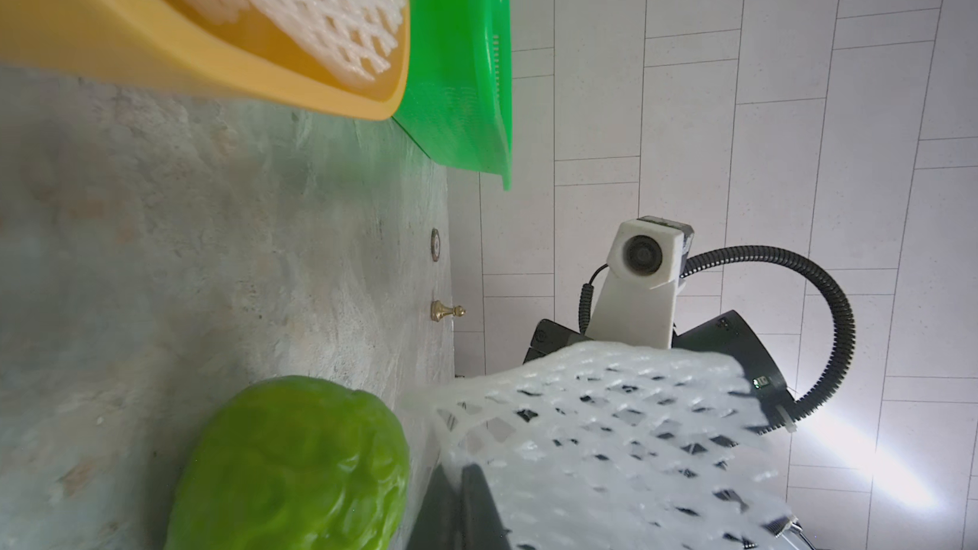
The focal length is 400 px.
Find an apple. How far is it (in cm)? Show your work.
Position in the image: (287, 479)
Opposite edges: (178, 481), (408, 481)
Size in pixels = 408 - 178 = 230 px
Real size ≈ 6.7 cm
Distance = focal length · real size / size in pixels = 400 · 6.7 / 230 = 11.7 cm
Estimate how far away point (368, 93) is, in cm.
13.3
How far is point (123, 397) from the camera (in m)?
0.11
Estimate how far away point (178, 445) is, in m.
0.13
